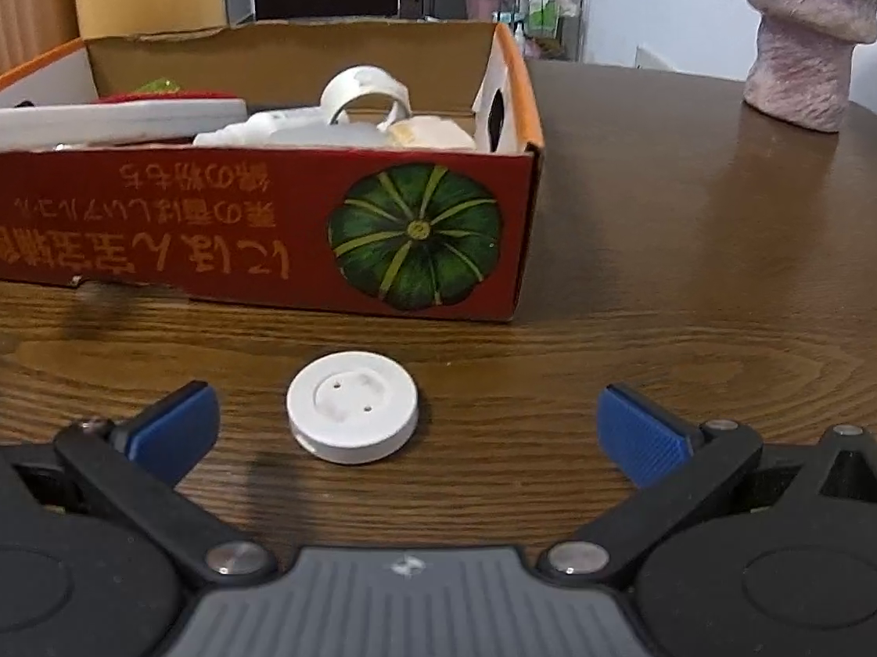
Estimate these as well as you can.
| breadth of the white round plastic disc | 1.6 in. |
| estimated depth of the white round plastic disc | 6.6 in. |
